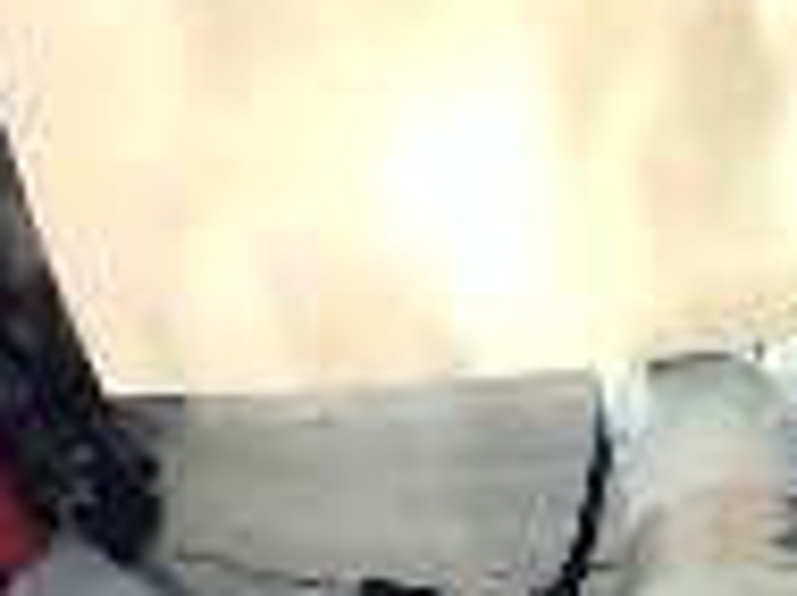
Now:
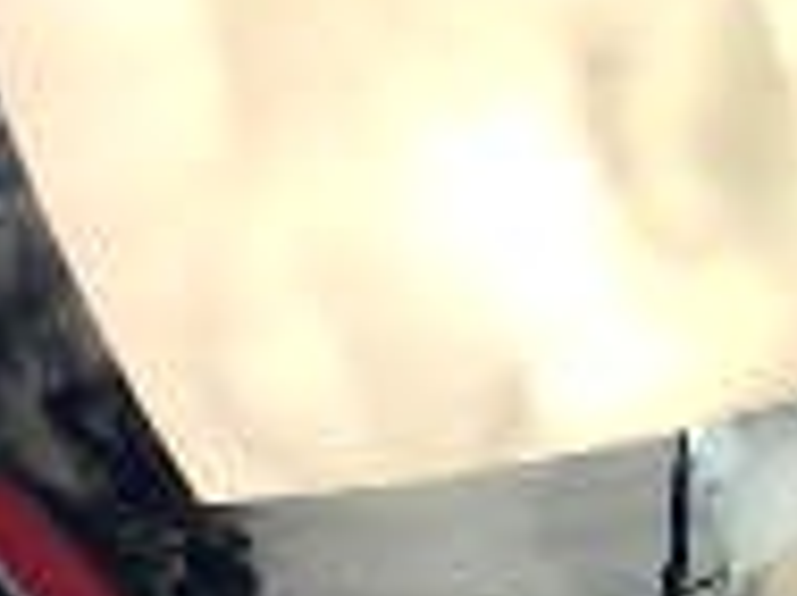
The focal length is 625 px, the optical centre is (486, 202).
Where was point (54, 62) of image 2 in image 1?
out of view
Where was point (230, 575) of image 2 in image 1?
[136, 501]
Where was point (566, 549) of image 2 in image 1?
[470, 514]
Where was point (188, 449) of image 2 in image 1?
[102, 324]
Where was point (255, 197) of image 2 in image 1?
[206, 77]
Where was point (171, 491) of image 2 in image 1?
[86, 403]
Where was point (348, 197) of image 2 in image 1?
[297, 87]
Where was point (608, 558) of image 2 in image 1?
[511, 525]
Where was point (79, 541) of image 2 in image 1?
out of view
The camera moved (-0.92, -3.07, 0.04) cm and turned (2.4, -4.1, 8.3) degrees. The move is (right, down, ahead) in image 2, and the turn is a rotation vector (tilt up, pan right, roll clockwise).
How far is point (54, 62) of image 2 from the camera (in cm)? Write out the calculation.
Same point in image 1: out of view, so can't triangulate
Depth ≈ 35.3 cm
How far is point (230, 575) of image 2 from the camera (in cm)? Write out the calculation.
Same point in image 1: (136, 501)
Lens distortion: too large to triangulate
Depth ≈ 147.4 cm
